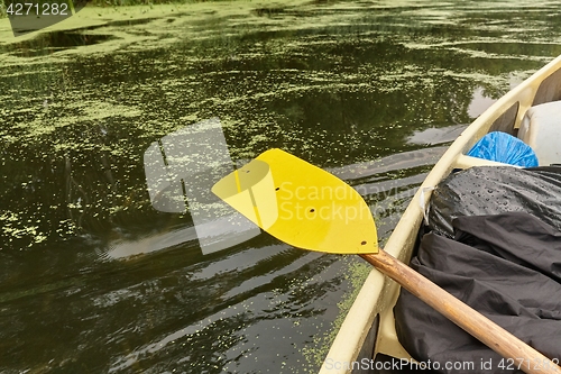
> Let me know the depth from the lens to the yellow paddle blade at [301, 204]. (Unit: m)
1.34 meters
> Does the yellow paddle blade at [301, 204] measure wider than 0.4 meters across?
no
